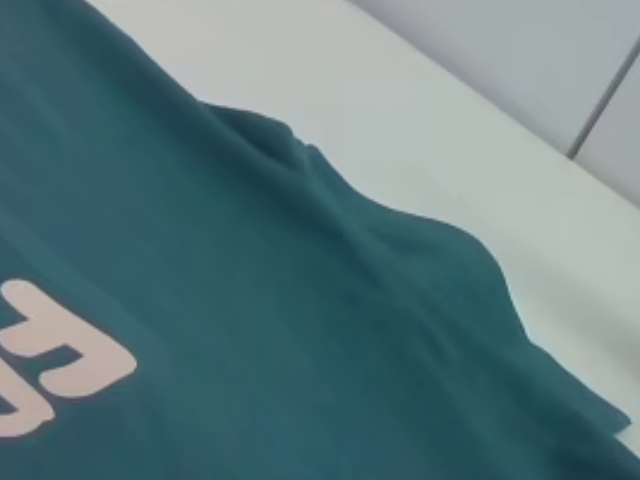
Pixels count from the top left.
- Order the spot at pixel (173, 406) and the spot at pixel (276, 126) by distance to the camera: which is closest?
= spot at pixel (173, 406)
- Taking 24 inches as the threshold, is the spot at pixel (629, 243) beyond it from the camera? Return a boolean.
= True
- Please determine how far apart the spot at pixel (70, 145) and the spot at pixel (173, 406) are. [inches] Digits only.
= 5.6
- In the actual world, the spot at pixel (461, 102) is how far from the spot at pixel (111, 294), in inches? Digits only.
= 17.0
